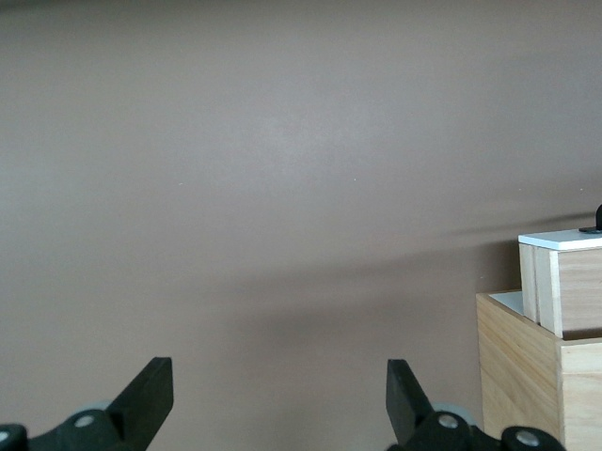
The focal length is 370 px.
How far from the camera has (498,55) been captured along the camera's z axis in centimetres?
54.1

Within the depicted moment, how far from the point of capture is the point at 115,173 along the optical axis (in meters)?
0.576

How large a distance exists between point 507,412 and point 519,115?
0.441 m

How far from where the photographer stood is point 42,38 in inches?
21.75

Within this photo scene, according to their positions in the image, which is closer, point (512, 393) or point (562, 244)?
point (562, 244)

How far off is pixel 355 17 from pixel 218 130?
26.5 centimetres

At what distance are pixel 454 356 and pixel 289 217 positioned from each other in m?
0.357

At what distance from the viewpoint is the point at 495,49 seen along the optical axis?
0.540 m

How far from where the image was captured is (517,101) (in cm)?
54.9

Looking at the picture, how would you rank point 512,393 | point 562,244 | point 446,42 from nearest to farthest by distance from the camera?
1. point 562,244
2. point 512,393
3. point 446,42

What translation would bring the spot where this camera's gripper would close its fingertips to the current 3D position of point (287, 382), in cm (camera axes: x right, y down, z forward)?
(-1.8, 19.6, 44.8)

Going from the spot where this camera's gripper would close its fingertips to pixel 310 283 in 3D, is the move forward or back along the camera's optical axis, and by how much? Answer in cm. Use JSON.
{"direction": "forward", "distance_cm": 42.7}

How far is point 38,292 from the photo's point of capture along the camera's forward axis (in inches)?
23.79

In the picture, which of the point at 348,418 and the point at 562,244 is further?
the point at 348,418

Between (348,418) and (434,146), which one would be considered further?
(348,418)

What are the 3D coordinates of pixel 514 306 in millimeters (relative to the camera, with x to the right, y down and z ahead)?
(300, 110, 515)

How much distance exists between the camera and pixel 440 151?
560 millimetres

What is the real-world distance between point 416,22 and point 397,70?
0.245ft

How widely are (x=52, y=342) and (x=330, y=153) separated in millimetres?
565

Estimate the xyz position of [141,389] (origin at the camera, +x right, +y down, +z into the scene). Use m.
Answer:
(-0.056, 0.055, 0.125)

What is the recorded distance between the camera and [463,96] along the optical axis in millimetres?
549

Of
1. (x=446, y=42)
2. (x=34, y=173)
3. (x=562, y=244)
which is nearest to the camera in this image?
(x=562, y=244)

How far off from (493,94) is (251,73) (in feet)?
1.207

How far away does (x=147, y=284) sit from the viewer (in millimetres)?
598

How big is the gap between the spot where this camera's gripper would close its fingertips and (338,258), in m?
0.426

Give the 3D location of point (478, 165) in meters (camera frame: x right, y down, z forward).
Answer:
(0.270, -0.099, 0.561)

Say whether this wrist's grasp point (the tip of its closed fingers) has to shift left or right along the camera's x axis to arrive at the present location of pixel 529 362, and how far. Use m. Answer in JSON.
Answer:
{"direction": "right", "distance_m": 0.291}
